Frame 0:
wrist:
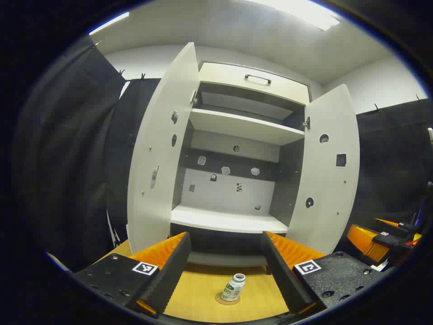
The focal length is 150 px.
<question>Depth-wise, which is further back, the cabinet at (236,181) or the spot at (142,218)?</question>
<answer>cabinet at (236,181)</answer>
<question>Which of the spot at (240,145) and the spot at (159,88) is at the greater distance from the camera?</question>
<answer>spot at (240,145)</answer>
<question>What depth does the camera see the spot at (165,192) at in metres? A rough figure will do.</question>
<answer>0.38</answer>
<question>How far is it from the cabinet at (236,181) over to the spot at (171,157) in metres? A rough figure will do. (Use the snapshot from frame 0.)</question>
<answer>0.45</answer>
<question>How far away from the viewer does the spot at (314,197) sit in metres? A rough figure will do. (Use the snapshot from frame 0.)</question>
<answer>0.38</answer>
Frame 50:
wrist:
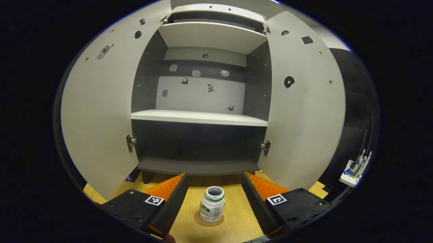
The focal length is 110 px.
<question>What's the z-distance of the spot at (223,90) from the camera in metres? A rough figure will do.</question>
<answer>0.58</answer>
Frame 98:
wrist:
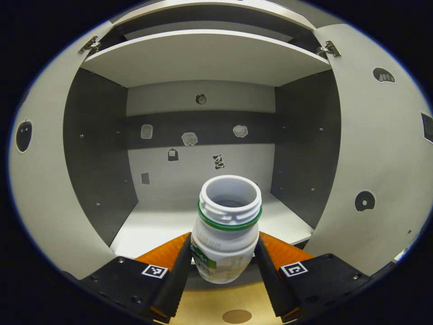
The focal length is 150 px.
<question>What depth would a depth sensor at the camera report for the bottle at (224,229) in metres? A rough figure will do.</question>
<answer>0.07</answer>
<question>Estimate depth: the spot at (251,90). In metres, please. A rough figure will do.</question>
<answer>0.40</answer>
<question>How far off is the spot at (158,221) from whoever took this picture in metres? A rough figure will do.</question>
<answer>0.34</answer>
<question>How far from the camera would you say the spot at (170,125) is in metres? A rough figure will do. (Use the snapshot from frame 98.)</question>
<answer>0.40</answer>
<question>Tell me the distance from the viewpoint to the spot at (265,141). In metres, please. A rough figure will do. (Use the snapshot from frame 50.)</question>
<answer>0.35</answer>
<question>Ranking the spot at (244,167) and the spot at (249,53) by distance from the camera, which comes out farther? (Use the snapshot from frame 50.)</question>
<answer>spot at (249,53)</answer>
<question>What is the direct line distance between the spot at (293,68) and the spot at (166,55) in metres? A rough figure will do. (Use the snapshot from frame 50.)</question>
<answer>0.63</answer>
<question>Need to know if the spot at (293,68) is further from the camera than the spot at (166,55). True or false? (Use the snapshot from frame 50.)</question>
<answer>False.</answer>
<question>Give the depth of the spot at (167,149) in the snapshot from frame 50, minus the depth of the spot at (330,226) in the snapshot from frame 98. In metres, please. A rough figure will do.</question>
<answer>0.24</answer>
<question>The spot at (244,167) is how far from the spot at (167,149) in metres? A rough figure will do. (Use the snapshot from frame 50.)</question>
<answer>0.34</answer>
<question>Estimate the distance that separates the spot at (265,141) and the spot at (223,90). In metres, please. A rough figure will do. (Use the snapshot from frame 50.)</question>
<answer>0.38</answer>
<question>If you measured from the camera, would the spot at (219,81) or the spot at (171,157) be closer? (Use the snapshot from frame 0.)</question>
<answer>spot at (171,157)</answer>
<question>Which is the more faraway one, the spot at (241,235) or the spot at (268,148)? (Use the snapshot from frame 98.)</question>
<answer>spot at (268,148)</answer>
